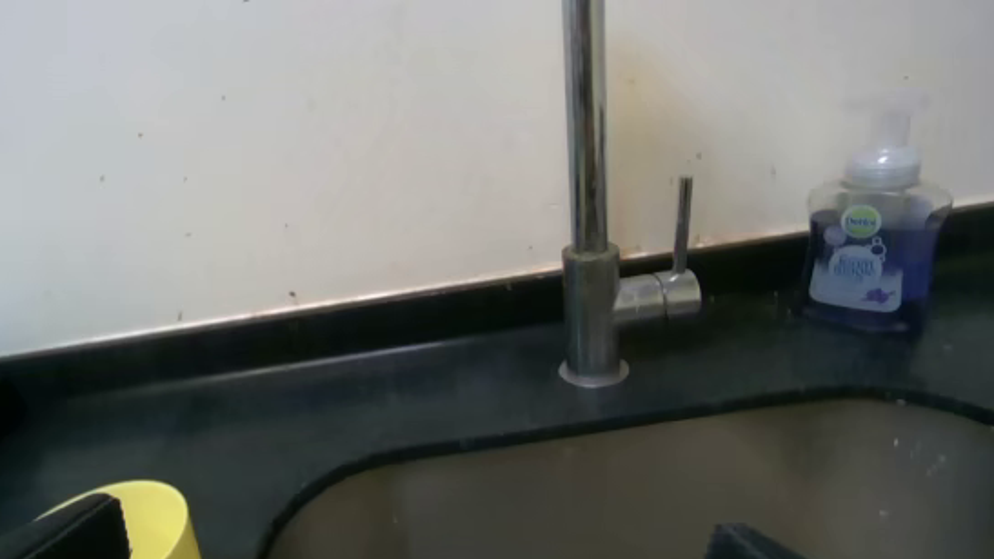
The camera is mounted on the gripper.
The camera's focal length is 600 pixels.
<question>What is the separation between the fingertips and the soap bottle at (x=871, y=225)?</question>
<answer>44.2 cm away.</answer>
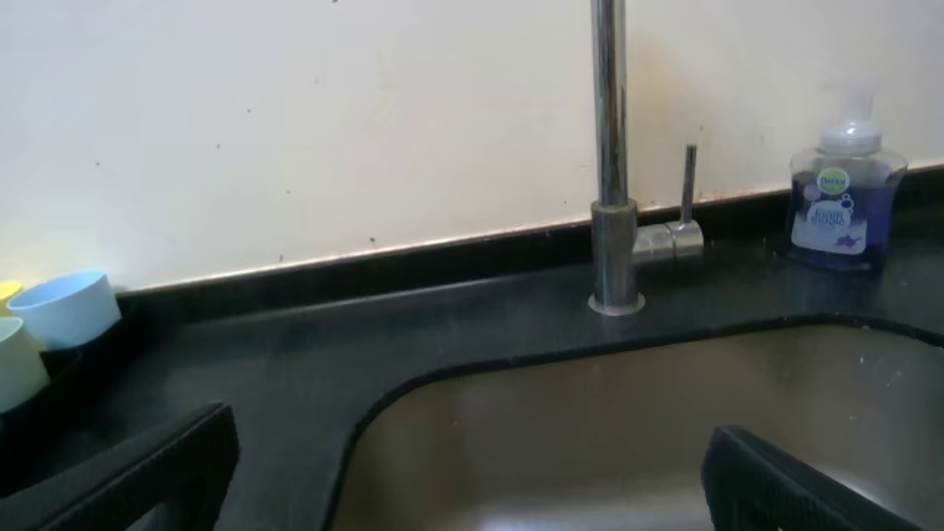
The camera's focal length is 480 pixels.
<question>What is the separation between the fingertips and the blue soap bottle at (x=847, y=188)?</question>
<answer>44.3 cm away.</answer>
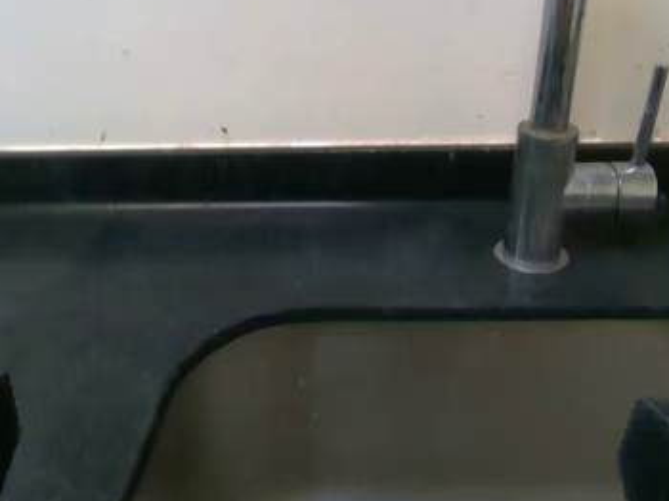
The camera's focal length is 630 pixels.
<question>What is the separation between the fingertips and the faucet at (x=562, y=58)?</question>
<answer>32.3 cm away.</answer>
